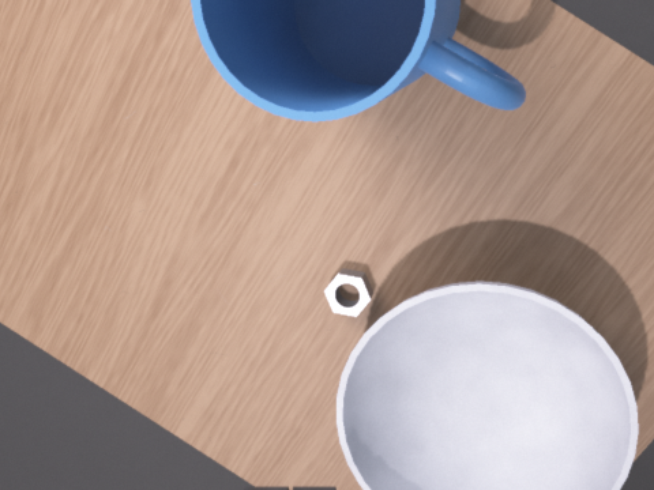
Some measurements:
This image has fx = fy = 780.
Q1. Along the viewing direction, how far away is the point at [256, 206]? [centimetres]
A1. Roughly 37.6 centimetres.

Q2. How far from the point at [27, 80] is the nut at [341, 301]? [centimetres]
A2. Roughly 18.7 centimetres.

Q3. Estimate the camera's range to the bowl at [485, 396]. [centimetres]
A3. 37.2 centimetres or so.

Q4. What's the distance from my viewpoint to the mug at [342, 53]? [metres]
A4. It's about 0.343 metres away.

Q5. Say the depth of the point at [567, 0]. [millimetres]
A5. Roughly 321 millimetres.

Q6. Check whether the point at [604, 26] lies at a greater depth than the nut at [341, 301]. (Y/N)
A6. N.

